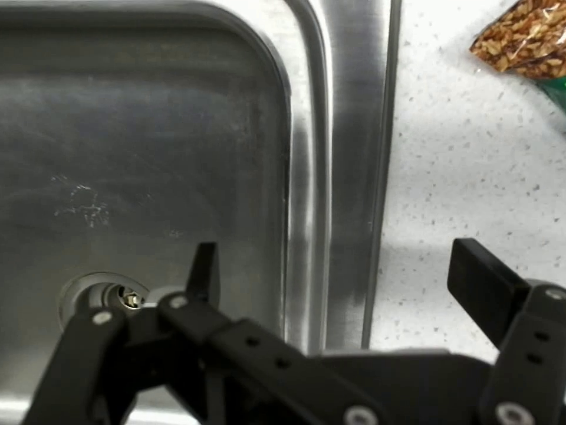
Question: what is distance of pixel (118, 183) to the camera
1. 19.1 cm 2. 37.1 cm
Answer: 2.

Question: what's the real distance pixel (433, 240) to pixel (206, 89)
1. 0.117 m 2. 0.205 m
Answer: 2.

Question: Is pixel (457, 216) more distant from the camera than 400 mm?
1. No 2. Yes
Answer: 1.

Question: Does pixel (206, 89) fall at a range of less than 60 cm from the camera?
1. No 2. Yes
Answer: 2.

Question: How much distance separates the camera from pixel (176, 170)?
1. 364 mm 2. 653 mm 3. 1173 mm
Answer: 1.

